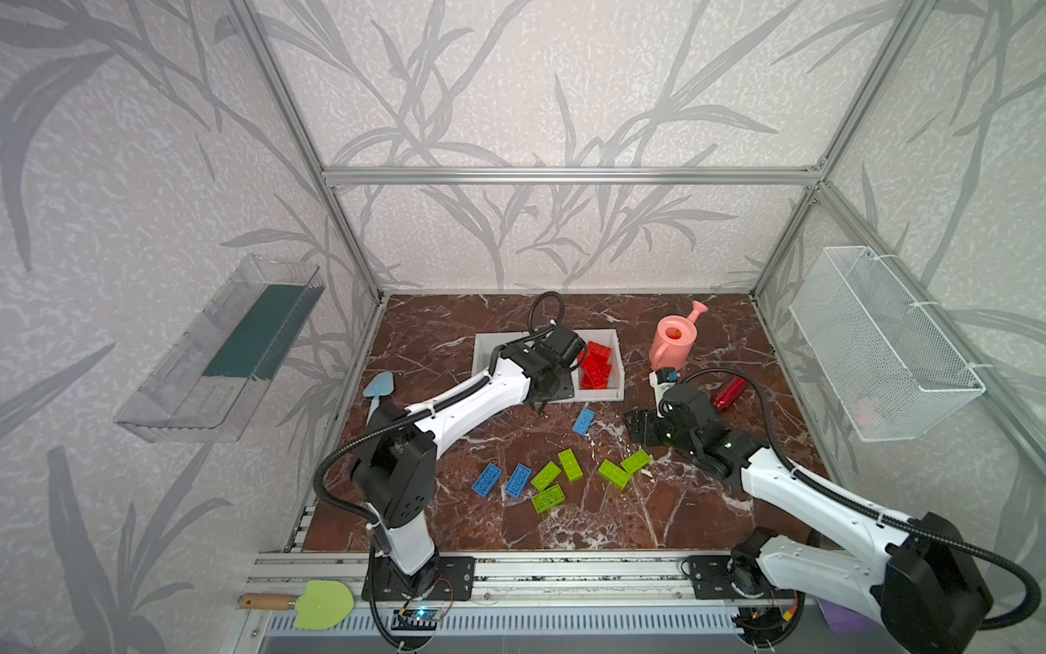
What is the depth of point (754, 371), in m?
1.059
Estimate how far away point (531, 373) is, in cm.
58.8
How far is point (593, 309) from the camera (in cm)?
119.2
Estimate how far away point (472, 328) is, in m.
1.147
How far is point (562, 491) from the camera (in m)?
0.837
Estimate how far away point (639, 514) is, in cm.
82.7
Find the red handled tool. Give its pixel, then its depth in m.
(733, 390), 0.974 m
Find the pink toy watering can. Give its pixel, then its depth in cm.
(671, 346), 96.9 cm
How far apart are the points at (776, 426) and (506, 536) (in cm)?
66.9
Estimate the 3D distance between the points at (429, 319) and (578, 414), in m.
0.526
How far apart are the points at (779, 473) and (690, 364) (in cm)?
53.8
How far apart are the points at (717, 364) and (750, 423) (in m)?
0.175
